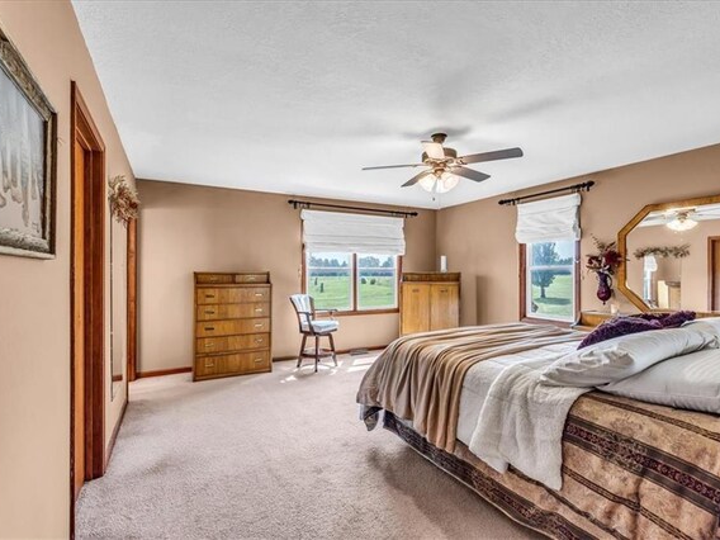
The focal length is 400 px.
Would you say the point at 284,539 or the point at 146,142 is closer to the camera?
the point at 284,539

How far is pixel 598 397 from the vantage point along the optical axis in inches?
68.6

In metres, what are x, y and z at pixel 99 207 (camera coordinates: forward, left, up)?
(2.42, 1.56, 0.38)

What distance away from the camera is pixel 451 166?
3.20 meters

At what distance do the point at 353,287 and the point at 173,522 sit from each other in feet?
14.0

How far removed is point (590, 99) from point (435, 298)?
137 inches

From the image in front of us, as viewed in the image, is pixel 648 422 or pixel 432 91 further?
pixel 432 91

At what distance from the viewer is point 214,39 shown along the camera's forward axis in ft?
6.41

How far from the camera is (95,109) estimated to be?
2286mm

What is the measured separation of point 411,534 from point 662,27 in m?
2.65

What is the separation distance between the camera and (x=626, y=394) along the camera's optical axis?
5.53 ft

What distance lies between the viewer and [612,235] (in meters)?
4.14

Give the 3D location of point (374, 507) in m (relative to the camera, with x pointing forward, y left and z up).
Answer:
(2.15, -0.08, -1.28)

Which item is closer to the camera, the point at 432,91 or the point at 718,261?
the point at 432,91

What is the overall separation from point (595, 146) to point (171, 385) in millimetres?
4811

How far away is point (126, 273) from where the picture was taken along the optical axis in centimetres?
401

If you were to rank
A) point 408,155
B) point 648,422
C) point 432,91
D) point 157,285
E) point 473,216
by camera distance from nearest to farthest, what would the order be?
1. point 648,422
2. point 432,91
3. point 408,155
4. point 157,285
5. point 473,216

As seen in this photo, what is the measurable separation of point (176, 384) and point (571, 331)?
4022mm

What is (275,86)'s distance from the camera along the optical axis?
2409mm

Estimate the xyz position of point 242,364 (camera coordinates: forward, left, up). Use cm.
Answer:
(482, 140, -113)

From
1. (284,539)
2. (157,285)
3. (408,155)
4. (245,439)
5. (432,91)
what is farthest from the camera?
(157,285)

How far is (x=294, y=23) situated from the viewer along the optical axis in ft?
5.97

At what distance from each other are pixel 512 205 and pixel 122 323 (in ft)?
15.3
